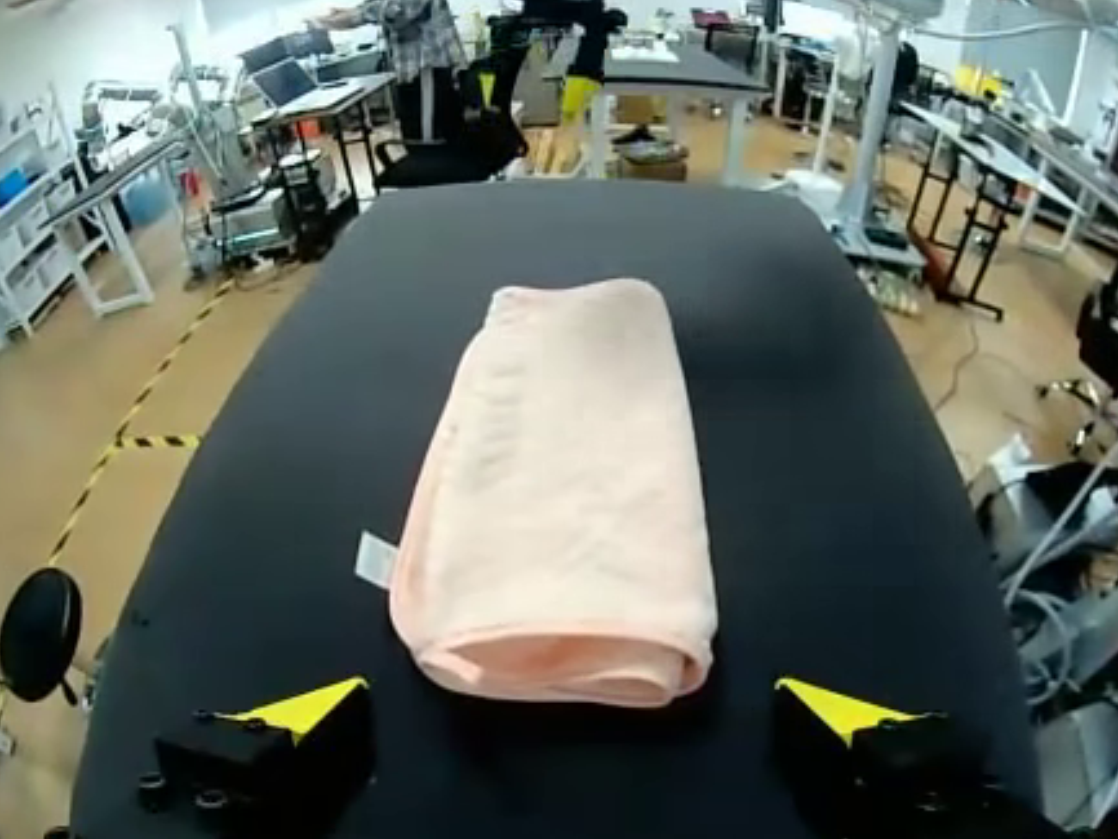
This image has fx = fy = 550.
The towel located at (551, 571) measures 18.9cm across.
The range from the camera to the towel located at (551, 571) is 29.1cm.
